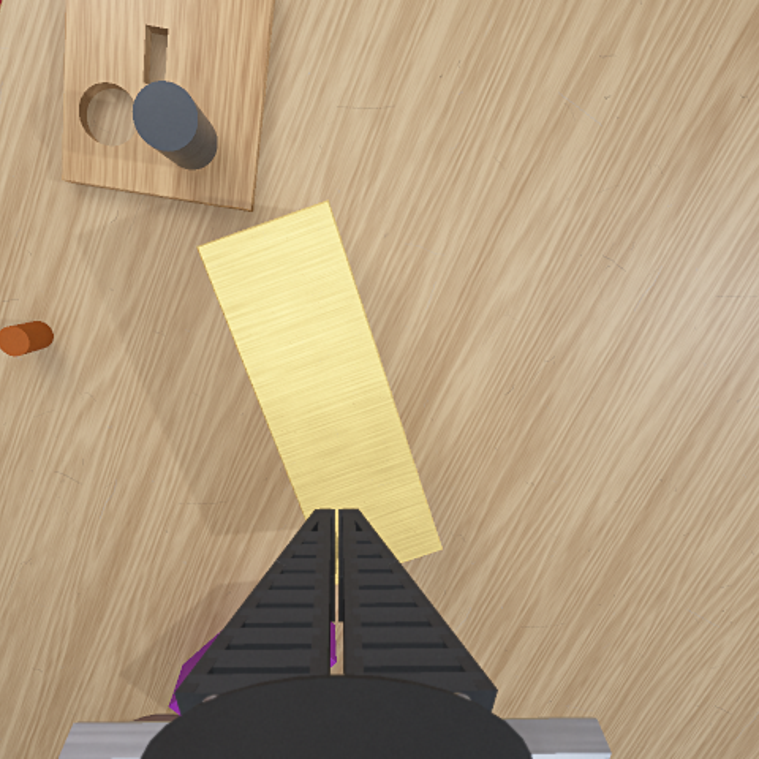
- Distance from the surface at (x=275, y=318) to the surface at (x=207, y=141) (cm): 9.5
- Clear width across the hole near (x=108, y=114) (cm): 3.0
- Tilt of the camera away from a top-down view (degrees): 15
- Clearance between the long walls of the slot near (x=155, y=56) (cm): 1.1
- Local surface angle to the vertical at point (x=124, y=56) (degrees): 90
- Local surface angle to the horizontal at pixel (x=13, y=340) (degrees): 0
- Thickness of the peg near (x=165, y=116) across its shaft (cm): 2.8
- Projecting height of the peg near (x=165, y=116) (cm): 4.4
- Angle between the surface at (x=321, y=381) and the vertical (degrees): 90
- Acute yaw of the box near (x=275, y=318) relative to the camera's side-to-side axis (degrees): 72
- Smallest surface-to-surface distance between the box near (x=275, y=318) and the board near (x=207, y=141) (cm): 1.4
